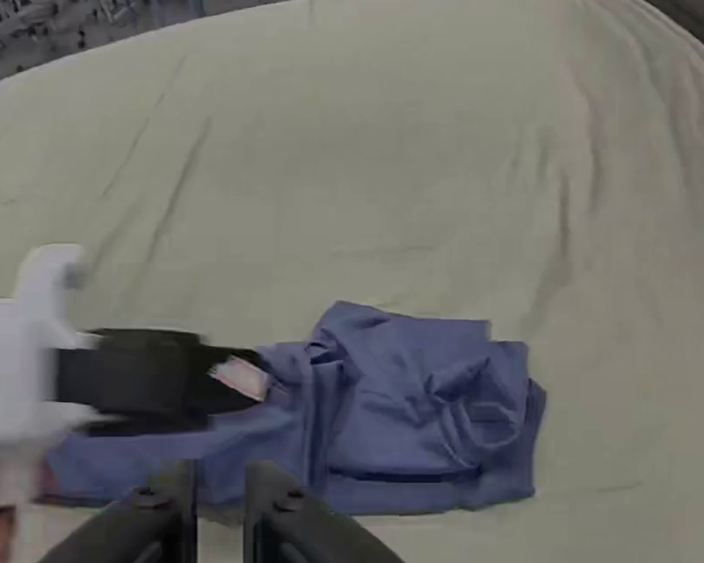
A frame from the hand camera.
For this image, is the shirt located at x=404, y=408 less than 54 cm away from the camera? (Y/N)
Y
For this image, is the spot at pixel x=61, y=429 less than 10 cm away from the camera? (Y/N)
N
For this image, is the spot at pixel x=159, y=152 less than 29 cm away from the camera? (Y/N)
N
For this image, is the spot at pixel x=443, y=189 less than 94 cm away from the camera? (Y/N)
Y
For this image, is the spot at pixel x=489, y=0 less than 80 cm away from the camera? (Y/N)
N
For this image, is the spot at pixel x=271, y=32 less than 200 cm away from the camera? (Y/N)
Y
